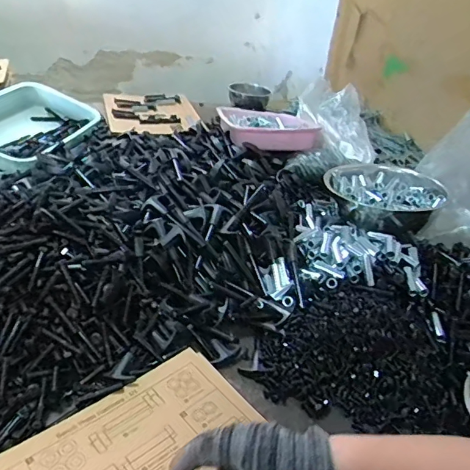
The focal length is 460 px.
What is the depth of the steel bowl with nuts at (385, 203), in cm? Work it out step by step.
Opposite edges: (323, 177), (447, 199)
Actual span ≈ 26.5 cm
Span in the image = √((447 - 323)² + (199 - 177)²) = 126 px
Depth = focal length · actual span / span in the image = 460 · 26.5 / 126 = 96.7 cm
